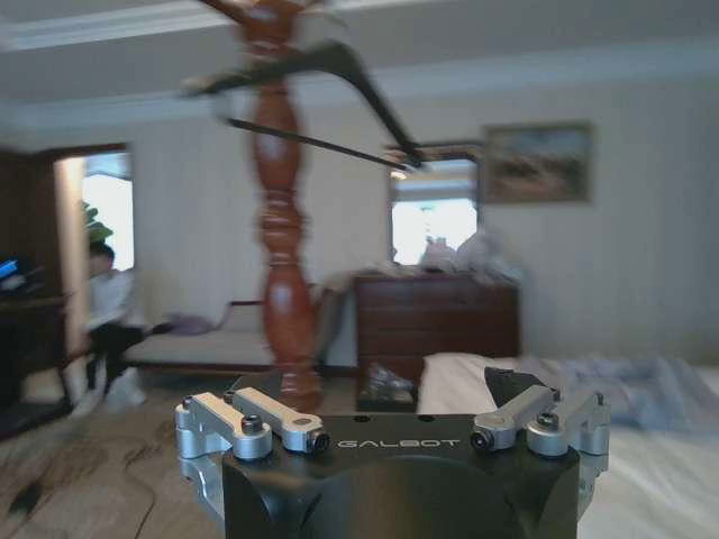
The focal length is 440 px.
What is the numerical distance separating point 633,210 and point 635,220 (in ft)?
0.257

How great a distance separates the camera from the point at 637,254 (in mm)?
3328

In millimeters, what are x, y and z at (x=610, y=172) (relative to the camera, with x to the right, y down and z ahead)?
(1878, -783, 3337)

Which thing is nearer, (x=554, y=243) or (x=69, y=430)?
(x=69, y=430)

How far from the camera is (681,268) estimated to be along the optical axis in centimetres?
327.7

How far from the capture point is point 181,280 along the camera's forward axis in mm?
4013

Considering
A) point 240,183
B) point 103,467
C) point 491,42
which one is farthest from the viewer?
point 240,183

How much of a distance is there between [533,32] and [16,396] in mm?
4193

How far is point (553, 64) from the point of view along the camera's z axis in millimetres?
3373

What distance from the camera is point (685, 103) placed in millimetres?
3225

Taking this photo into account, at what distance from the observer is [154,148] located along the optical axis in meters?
4.011

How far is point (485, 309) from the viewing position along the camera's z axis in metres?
3.062

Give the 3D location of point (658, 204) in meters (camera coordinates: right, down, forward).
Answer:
(2.213, -0.528, 3.287)

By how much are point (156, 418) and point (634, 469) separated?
280.7 cm

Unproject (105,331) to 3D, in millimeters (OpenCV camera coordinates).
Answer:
(-1827, 400, 3115)

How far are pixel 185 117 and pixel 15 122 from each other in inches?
66.88

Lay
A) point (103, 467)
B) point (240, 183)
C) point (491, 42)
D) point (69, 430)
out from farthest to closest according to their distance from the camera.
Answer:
point (240, 183) > point (491, 42) > point (69, 430) > point (103, 467)

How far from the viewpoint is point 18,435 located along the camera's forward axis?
2605 millimetres

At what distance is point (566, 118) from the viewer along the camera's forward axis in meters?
3.374

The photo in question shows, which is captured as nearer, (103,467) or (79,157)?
(103,467)

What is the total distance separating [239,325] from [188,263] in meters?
0.778

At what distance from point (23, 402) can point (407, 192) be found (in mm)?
3108

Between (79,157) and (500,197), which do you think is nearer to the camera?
(500,197)
